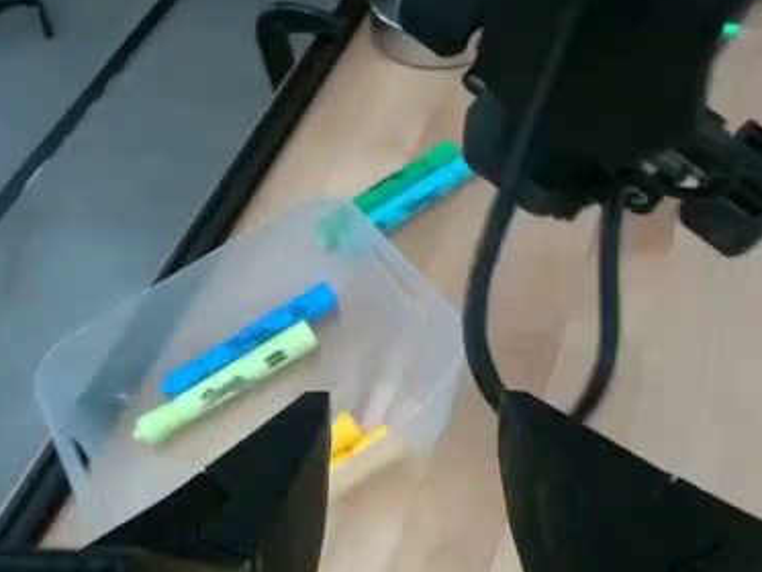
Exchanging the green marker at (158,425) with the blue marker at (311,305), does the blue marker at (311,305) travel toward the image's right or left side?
left
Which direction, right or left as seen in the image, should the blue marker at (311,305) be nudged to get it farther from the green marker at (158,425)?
right
